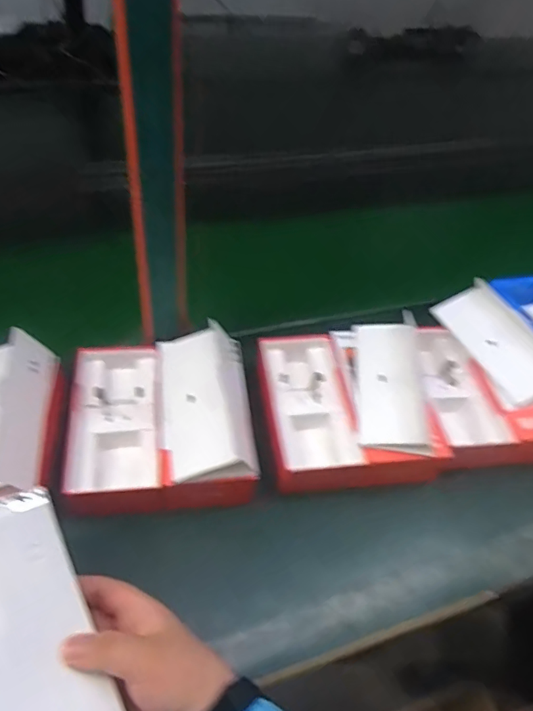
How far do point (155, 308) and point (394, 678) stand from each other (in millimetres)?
1004

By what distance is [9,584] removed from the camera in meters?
0.366

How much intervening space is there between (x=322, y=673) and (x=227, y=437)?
3.047 feet

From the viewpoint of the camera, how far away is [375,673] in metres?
1.127

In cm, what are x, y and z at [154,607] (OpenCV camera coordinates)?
(-9.0, 20.1, 41.5)

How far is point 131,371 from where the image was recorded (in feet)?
2.016

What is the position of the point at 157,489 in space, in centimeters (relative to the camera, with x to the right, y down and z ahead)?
(-10.3, 12.7, 49.1)

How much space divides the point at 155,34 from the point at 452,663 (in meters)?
1.221

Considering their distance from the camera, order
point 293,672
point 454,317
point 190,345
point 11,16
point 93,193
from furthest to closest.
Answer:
point 11,16
point 93,193
point 454,317
point 190,345
point 293,672

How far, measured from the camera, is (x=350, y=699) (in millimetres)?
1119

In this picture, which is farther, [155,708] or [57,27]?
[57,27]

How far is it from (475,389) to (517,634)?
27.68 inches

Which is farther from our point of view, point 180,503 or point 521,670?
point 521,670

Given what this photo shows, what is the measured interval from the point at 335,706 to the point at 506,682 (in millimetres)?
356

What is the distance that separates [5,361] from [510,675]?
3.604 ft

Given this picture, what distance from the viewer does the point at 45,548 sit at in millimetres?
380

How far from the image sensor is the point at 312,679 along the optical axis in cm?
114.6

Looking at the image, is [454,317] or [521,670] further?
[521,670]

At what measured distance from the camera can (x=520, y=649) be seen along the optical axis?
1.034m

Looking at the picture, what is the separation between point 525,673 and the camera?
1015 millimetres

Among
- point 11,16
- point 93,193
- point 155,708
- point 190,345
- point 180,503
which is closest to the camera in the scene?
point 155,708

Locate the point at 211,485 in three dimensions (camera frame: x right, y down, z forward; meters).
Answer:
(-0.053, 0.126, 0.503)

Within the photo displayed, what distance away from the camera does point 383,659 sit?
113.1 centimetres
